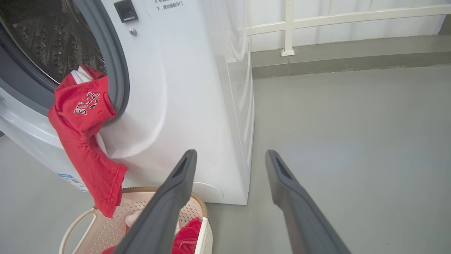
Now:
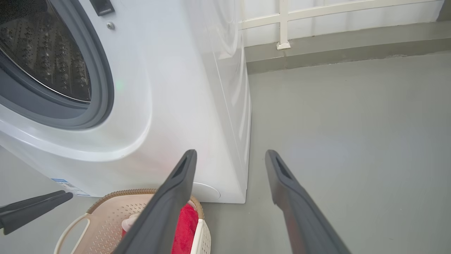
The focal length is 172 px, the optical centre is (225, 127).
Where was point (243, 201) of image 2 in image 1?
[245, 202]
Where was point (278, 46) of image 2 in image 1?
[282, 53]
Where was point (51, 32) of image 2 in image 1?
[65, 31]
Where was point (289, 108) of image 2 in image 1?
[291, 114]
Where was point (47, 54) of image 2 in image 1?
[59, 52]
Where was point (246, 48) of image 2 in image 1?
[251, 53]
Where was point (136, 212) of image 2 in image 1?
[140, 209]
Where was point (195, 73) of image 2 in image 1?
[209, 79]
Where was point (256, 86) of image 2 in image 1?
[260, 91]
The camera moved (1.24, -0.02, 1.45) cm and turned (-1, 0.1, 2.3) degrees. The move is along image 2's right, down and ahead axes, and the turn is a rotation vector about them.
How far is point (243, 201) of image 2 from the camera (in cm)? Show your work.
Same point in image 1: (245, 202)
Lens distortion: small
Without the rotation = (245, 202) rotated by (1, -0.1, -2.3) degrees = (247, 198)
Parallax in x = 247 - 243 = 4 px, too small to triangulate
Depth by eye ≈ 40.2 cm
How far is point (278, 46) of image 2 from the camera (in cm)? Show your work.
Same point in image 1: (282, 53)
Lens distortion: small
Without the rotation = (282, 53) rotated by (1, -0.1, -2.3) degrees = (279, 47)
Parallax in x = 279 - 278 = 1 px, too small to triangulate
Depth by eye ≈ 91.0 cm
